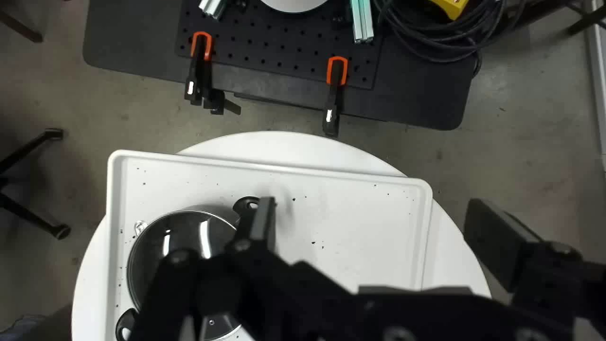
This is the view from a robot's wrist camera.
<question>From the camera, how far is point (413, 97)?
[A] 790 millimetres
[B] 493 millimetres
[C] 1265 millimetres
[D] 308 millimetres</question>
<answer>B</answer>
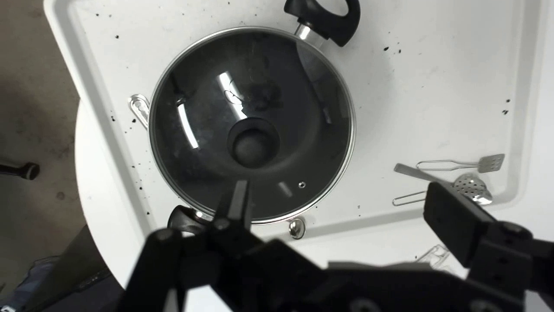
<question>From the camera, how far is point (242, 292)?
[A] 103 millimetres
[B] 49 millimetres</question>
<answer>A</answer>
